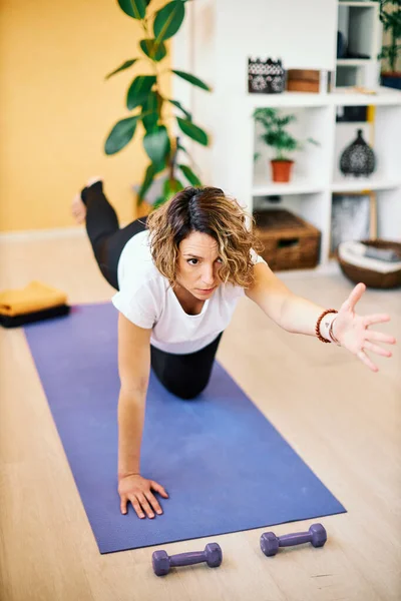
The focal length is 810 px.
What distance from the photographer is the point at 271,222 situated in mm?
3695

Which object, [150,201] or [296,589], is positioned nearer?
[296,589]

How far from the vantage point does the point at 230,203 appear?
169cm

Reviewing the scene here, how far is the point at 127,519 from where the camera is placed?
1.94 meters

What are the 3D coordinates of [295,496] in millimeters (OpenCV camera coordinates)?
(236, 489, 2027)

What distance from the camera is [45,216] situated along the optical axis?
3504 mm

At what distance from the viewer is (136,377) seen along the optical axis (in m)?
1.90

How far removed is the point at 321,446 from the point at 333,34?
1114mm

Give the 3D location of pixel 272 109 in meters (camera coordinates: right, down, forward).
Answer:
(0.30, -0.79, 3.35)

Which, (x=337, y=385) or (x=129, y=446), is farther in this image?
(x=337, y=385)

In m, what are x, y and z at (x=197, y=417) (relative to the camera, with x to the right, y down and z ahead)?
(-0.01, 0.35, 2.44)

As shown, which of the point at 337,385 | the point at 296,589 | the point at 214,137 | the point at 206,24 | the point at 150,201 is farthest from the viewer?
the point at 150,201

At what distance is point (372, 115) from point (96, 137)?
57.1 inches

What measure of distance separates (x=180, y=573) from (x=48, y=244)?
8.63ft

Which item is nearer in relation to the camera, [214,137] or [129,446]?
[129,446]

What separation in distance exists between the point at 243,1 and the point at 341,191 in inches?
79.3

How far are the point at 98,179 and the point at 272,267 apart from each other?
1008mm

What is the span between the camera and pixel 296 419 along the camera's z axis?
2.43 metres

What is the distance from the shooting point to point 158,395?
2.57 m

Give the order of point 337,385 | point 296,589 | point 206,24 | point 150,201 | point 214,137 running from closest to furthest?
point 296,589 < point 206,24 < point 337,385 < point 214,137 < point 150,201

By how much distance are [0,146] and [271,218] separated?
1.25 metres

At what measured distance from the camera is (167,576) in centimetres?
174

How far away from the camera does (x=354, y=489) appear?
81.4 inches
